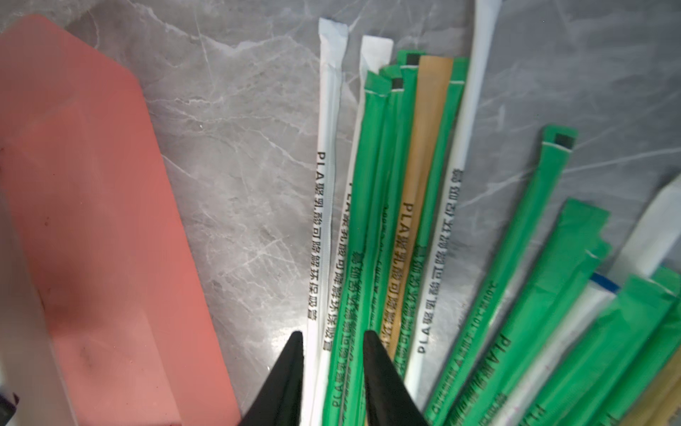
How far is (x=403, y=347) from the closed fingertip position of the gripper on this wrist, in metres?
0.06

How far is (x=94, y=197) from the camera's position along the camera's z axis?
0.17m

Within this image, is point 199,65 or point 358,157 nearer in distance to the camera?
point 358,157

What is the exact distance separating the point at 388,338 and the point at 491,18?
153 millimetres

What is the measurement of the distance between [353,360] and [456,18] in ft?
0.58

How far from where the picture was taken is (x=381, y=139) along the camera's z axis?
12.1 centimetres

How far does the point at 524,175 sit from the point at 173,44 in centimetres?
21.1

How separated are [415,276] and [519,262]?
49 mm

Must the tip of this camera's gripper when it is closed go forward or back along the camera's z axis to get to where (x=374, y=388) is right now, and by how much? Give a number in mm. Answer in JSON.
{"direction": "back", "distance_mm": 25}

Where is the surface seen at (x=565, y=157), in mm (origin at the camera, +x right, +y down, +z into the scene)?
(104, -21, 107)

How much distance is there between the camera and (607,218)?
102 mm

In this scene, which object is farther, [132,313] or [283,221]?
[132,313]

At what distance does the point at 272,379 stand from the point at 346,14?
0.15 meters

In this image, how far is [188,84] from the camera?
0.491 ft

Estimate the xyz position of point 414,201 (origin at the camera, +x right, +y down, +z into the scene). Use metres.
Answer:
(0.041, -0.004, 0.120)

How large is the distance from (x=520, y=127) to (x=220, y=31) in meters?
0.17

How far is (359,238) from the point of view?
0.415 feet

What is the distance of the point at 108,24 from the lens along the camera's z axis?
0.525 feet

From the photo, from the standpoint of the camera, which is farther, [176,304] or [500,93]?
[176,304]

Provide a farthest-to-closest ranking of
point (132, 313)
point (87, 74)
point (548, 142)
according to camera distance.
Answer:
point (132, 313), point (87, 74), point (548, 142)

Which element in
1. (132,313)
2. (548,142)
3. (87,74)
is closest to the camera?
(548,142)

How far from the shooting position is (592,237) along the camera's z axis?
0.10m

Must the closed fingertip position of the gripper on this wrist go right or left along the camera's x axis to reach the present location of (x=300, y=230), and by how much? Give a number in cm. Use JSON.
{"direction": "left", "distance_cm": 2.0}

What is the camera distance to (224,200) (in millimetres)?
152

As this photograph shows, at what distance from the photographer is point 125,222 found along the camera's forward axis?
0.12 m

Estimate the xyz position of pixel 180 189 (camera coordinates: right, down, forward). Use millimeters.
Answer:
(-102, -12, 159)

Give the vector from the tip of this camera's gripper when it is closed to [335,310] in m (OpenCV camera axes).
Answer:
(0.000, 0.003, 0.041)
